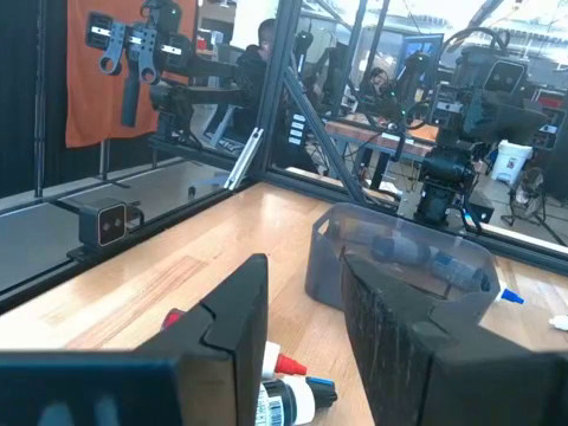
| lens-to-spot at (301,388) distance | 26.0 centimeters |
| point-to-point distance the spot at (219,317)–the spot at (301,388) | 21.9 centimeters |
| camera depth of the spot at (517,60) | 51.8 centimeters |
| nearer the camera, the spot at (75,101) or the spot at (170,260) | the spot at (170,260) |
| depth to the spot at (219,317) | 6.8 centimeters |
